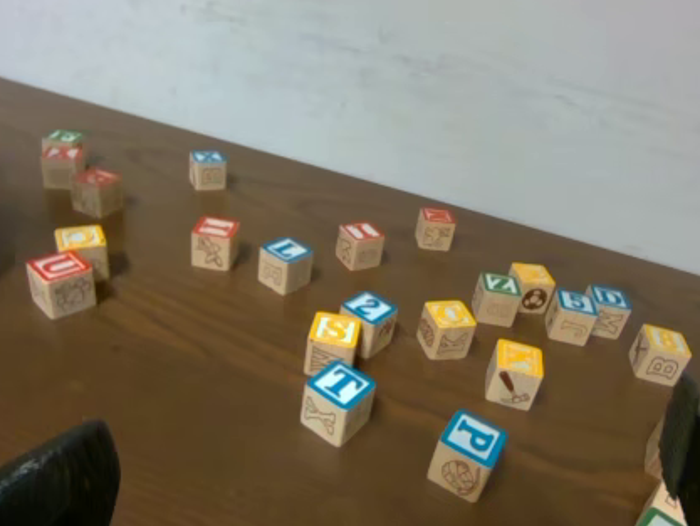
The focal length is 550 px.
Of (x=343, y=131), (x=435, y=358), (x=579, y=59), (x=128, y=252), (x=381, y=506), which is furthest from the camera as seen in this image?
(x=343, y=131)

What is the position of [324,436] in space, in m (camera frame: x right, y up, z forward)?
(-0.014, -0.098, 0.309)

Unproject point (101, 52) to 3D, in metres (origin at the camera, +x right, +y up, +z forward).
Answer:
(-0.306, 0.260, 0.696)

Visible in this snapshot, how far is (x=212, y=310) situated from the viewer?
396mm

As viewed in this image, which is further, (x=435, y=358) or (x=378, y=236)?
(x=378, y=236)

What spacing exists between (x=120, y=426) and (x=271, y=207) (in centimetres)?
29.2

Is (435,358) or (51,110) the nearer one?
(435,358)

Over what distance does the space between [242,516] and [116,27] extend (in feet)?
2.031

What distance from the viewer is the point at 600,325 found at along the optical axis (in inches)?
16.90

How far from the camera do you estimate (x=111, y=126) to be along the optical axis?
669 millimetres

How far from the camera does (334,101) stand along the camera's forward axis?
0.619 metres

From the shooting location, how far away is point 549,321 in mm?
424

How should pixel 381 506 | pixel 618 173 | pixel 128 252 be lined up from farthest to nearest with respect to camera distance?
pixel 618 173 > pixel 128 252 > pixel 381 506

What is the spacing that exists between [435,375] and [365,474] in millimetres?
99

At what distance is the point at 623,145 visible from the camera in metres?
0.536

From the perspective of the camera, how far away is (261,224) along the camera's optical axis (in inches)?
20.31

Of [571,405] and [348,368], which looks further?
[571,405]

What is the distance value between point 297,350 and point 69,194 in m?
0.289

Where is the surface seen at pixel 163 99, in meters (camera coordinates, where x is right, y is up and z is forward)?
(-0.230, 0.203, 0.694)

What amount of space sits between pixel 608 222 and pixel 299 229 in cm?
33.4

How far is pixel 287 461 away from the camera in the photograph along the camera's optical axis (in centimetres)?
29.4

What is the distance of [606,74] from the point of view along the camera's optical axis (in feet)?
1.687

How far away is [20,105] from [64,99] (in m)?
0.055
